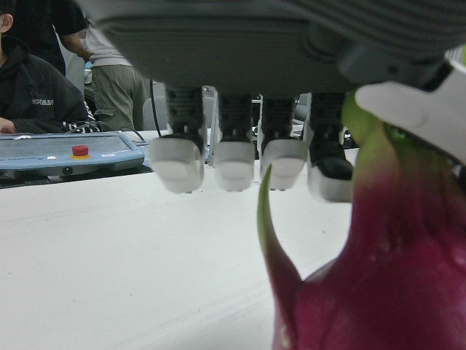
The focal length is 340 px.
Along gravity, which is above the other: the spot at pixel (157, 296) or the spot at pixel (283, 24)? The spot at pixel (283, 24)
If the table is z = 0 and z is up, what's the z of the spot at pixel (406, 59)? 8.9 in
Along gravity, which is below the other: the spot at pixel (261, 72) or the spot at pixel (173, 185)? The spot at pixel (173, 185)
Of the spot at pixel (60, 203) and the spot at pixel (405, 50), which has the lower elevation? The spot at pixel (60, 203)
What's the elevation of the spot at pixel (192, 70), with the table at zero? 8.6 in
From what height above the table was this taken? 8.8 in
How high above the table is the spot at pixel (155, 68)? 8.6 in
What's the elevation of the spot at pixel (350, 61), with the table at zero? 8.9 in
